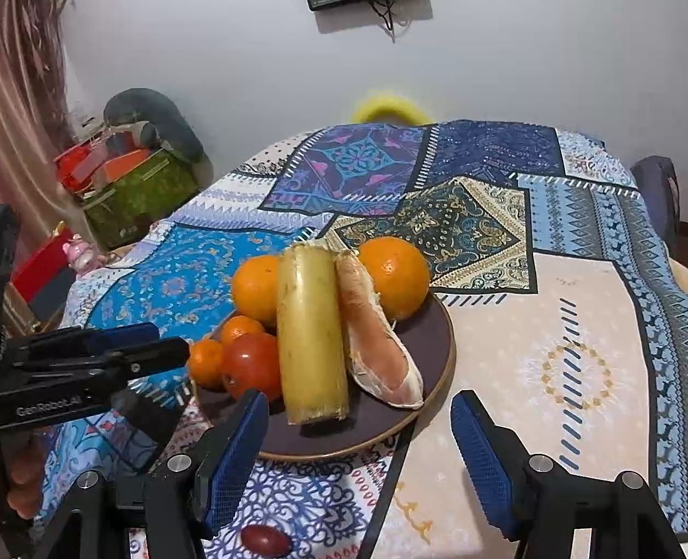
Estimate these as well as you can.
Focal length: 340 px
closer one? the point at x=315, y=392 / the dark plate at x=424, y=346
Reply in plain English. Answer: The closer one is the point at x=315, y=392.
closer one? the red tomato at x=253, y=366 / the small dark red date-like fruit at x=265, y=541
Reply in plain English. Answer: The closer one is the small dark red date-like fruit.
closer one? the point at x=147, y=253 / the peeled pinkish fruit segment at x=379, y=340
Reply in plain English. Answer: The closer one is the peeled pinkish fruit segment at x=379, y=340.
